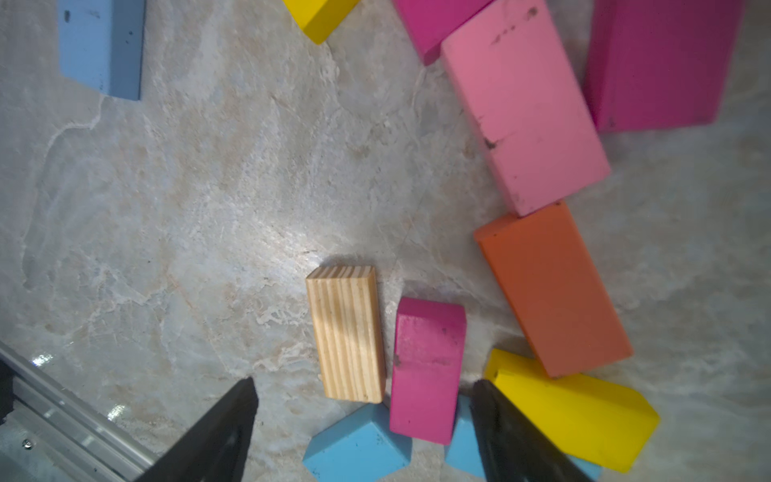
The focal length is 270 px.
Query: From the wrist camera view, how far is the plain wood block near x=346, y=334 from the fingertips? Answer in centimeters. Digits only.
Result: 3.4
